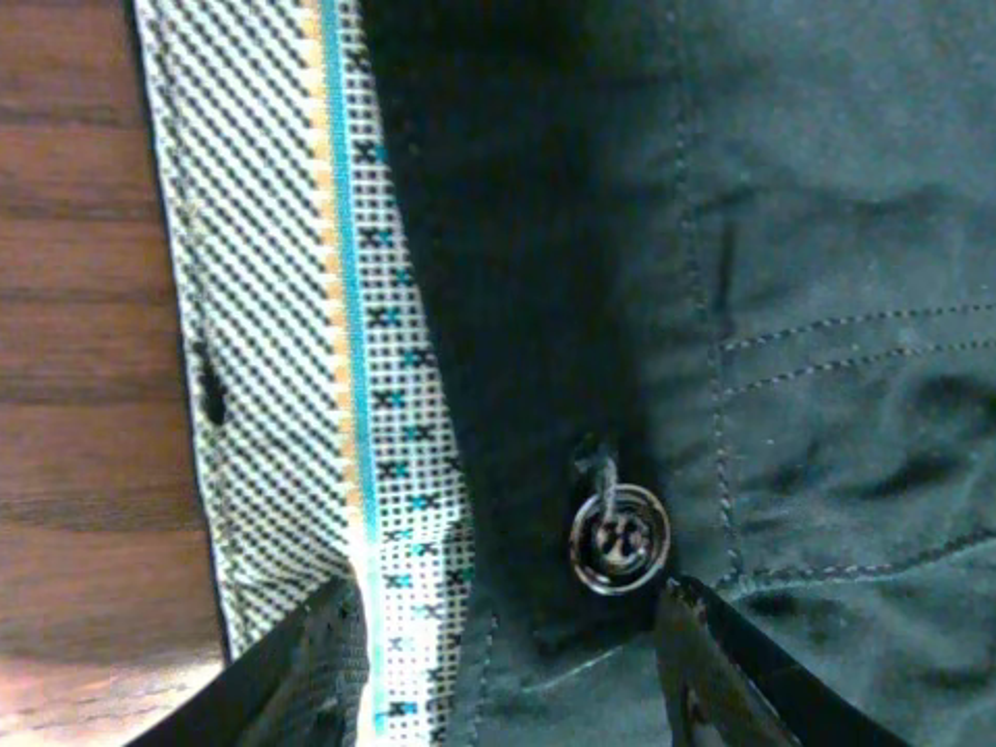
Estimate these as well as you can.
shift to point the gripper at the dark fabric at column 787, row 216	Right by 4.5 centimetres and up by 4.7 centimetres
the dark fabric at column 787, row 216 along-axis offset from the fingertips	3.8 centimetres
